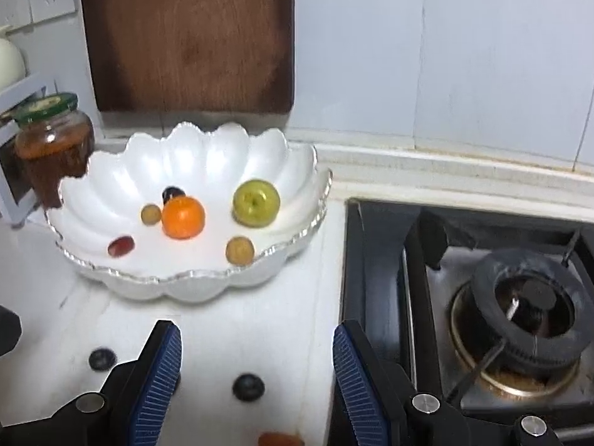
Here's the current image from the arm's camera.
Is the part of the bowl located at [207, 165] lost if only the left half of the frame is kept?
no
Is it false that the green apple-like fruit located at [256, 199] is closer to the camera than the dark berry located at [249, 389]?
yes
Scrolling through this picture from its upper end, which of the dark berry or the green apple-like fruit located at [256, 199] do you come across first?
the green apple-like fruit
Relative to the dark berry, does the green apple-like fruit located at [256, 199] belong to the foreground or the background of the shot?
the background
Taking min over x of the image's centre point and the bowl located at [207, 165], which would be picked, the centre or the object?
the object
